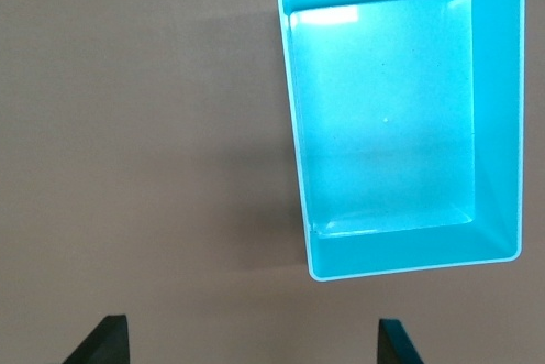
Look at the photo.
axial distance tip to the blue box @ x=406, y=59 ... 0.37 metres
the blue box L-R distance from jaws ... right 0.16 metres
Vertical gripper aim correction toward the blue box (wrist cam) ... up
